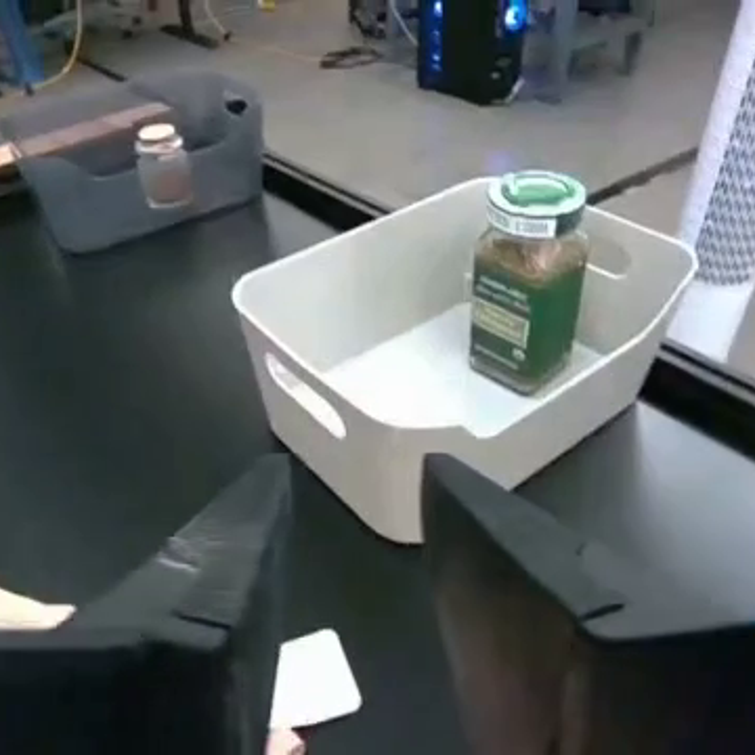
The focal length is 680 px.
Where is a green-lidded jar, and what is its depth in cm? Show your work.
Position in the image: (529, 269)
Edge pixels: (509, 387), (545, 174)
Apparent span = sqrt((545 - 509)**2 + (387 - 174)**2) = 216 px
Physical span ~ 11.1 cm
Distance = focal length * physical span / apparent span = 680 * 11.1 / 216 = 34.9 cm
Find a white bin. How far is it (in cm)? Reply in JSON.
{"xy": [353, 311], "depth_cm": 38.5}
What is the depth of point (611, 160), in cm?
256.6
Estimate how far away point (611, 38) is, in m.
3.173
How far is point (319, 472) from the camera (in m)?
0.329
